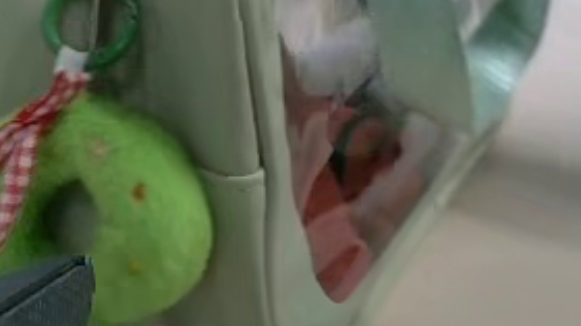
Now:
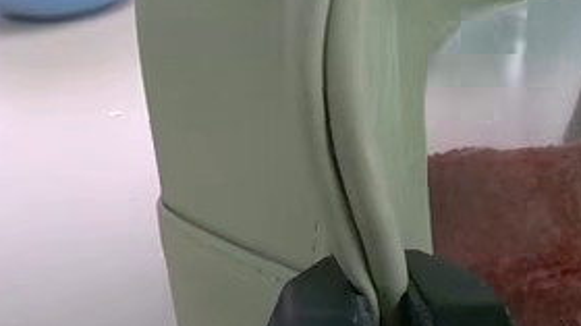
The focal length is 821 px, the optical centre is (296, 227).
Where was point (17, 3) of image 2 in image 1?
out of view
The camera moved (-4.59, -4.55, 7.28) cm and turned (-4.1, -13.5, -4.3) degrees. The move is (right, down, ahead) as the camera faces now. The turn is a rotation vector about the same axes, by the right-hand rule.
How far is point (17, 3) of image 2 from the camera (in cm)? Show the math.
In image 1: out of view, so can't triangulate
Depth ≈ 44.5 cm
